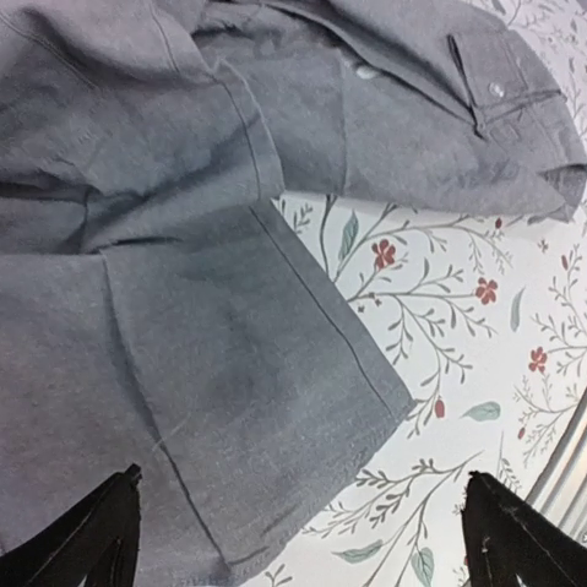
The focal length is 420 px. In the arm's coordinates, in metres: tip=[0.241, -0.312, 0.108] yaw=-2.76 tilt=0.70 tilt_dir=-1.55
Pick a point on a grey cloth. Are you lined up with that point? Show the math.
Grey cloth: pixel (120, 305)
Spot straight below the gripper: (241, 440)
Offset right in the image: about -0.058 m
Offset up in the image: about 0.060 m
Image right, in the arm's axes = (cos(yaw), sin(yaw)) = (cos(-2.76), sin(-2.76)) = (-0.928, -0.372)
Image up, in the arm's axes = (-sin(yaw), cos(yaw)) = (0.372, -0.928)
Move = offset right * image right + offset up * image up = -0.058 * (-0.928, -0.372) + 0.060 * (0.372, -0.928) = (0.076, -0.034) m
New position = tip + move = (0.241, -0.312) + (0.076, -0.034) = (0.317, -0.346) m
Distance to move = sqrt(0.076^2 + (-0.034)^2) = 0.083 m
Lined up (within 0.02 m)? 0.083 >= 0.02, so no
